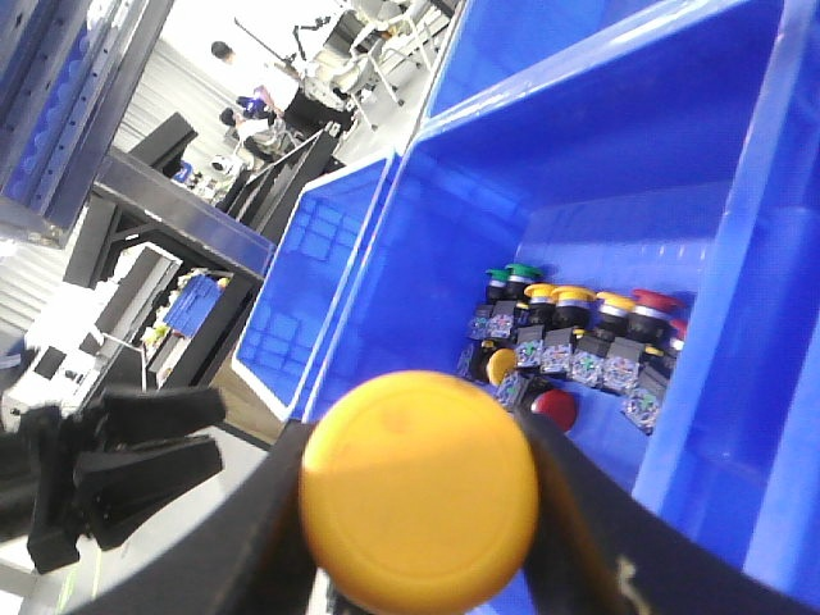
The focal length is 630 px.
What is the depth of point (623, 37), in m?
0.380
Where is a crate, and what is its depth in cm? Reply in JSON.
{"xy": [288, 329], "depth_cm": 103.5}
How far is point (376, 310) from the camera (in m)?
0.630
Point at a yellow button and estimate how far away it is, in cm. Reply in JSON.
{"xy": [419, 486], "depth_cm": 9.8}
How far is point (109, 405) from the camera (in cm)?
39.4
